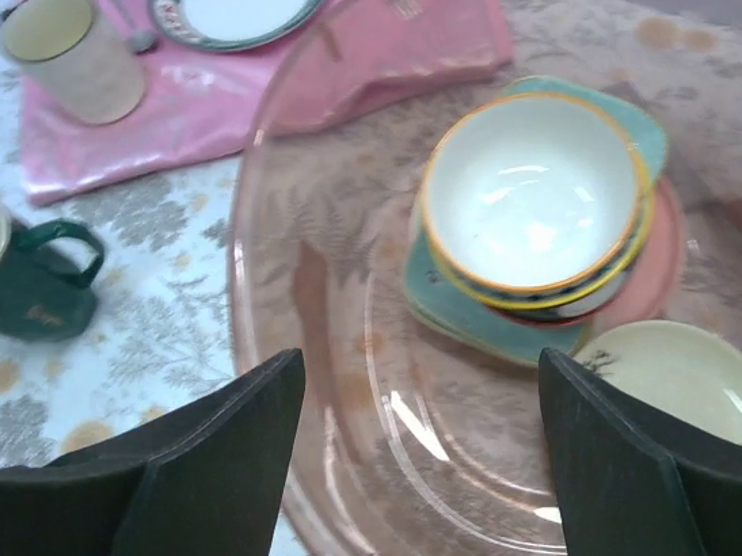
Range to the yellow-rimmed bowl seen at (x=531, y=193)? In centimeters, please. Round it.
29 cm
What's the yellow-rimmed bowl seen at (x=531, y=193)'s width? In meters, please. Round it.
0.11 m
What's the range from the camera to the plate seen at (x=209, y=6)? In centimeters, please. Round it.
56 cm
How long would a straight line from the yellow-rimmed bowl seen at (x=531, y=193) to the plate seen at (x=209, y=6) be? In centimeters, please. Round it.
47 cm
